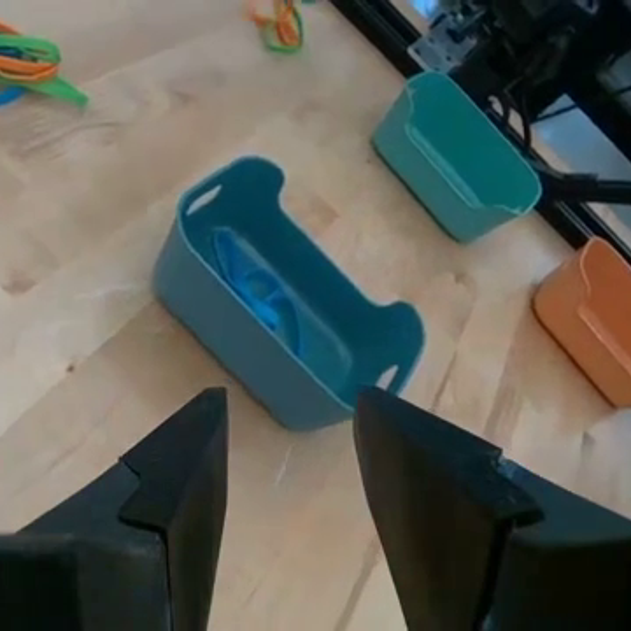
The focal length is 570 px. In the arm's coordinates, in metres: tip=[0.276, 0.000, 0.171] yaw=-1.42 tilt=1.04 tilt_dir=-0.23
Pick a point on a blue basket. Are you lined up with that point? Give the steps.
Blue basket: pixel (249, 283)
Where the gripper would land if lowered vertically: (40, 566)
Offset right in the picture ≈ 0.097 m
Offset up in the picture ≈ 0.175 m
Picture right, in the arm's axes = (cos(yaw), sin(yaw)) = (cos(-1.42), sin(-1.42)) = (0.150, -0.989)
Picture up, in the arm's axes = (-sin(yaw), cos(yaw)) = (0.989, 0.150)
Move = offset right × picture right + offset up × picture up = 0.097 × (0.150, -0.989) + 0.175 × (0.989, 0.150) = (0.188, -0.070) m
Target = tip + move = (0.276, 0.000) + (0.188, -0.070) = (0.464, -0.070) m
Length of the move = √(0.188² + (-0.070)²) = 0.201 m
Lined up (within 0.02 m)? 0.201 ≥ 0.02, so no
